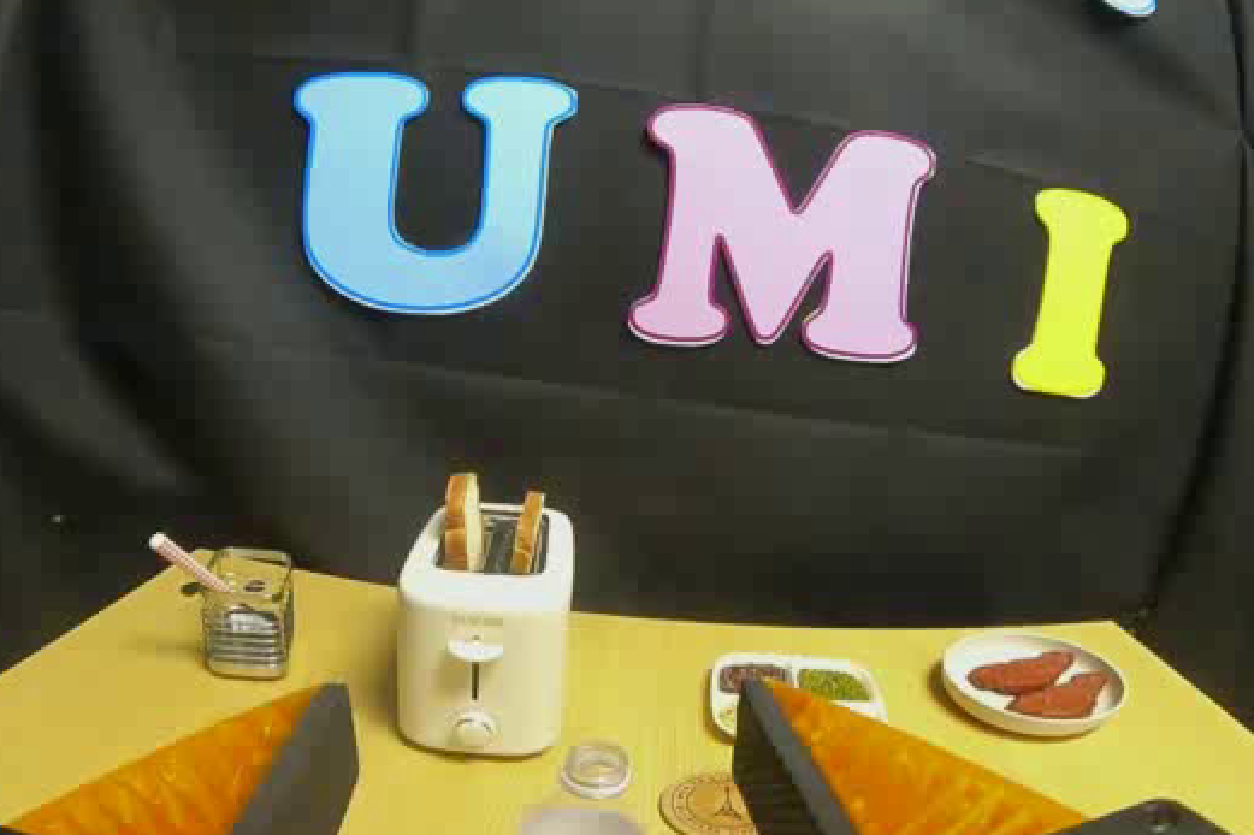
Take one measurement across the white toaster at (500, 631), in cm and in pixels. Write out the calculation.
Physical span ≈ 11.3 cm
Edge pixels: (400, 627), (566, 634)
Apparent span = √((566 − 400)² + (634 − 627)²) = 166 px
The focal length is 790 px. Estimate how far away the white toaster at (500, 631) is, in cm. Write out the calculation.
Depth = focal length × physical span / apparent span = 790 × 11.3 / 166 = 53.8 cm
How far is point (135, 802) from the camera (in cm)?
8.7
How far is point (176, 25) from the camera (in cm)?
78.2
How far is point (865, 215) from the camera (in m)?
0.86
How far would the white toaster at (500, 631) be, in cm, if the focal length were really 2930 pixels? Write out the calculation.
Depth = focal length × physical span / apparent span = 2930 × 11.3 / 166 = 199.5 cm
